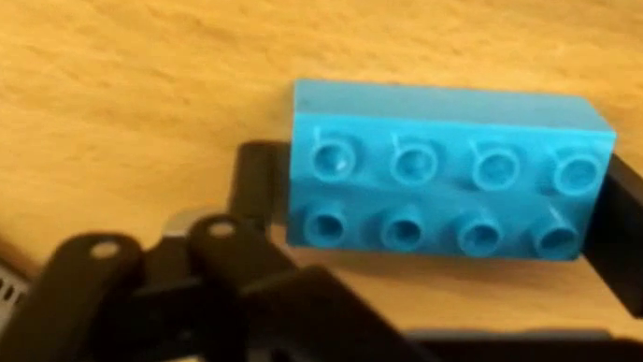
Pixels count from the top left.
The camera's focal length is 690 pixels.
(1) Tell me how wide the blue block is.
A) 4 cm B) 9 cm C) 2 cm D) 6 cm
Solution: A
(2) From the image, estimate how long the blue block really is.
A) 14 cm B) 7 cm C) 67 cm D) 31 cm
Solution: B
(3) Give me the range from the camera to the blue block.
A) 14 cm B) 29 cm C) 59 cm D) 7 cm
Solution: A
